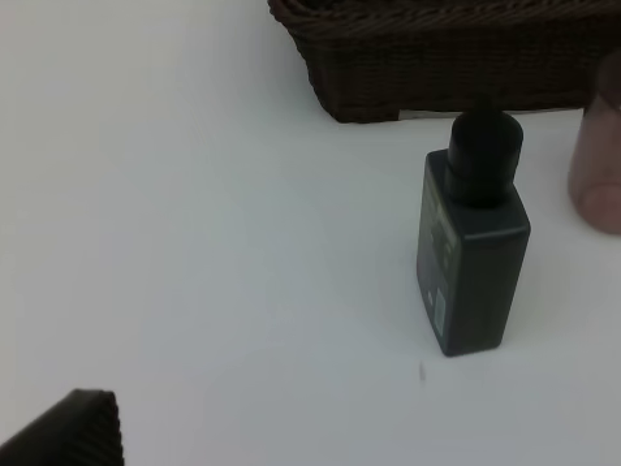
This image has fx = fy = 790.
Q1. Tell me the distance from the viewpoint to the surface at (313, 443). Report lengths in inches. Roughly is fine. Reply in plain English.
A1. In this image, the depth of the surface at (313, 443) is roughly 16 in.

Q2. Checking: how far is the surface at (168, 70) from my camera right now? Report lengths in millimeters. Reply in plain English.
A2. In camera coordinates, the surface at (168, 70) has a depth of 598 mm.

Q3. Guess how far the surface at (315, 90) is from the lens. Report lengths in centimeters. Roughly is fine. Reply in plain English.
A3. In this image, the depth of the surface at (315, 90) is roughly 55 cm.

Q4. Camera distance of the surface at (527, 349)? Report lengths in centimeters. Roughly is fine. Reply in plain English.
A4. Looking through the camera, the surface at (527, 349) is about 43 cm away.

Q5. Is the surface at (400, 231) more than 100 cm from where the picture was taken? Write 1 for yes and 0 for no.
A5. 0

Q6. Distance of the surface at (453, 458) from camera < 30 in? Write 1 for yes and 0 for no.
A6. 1

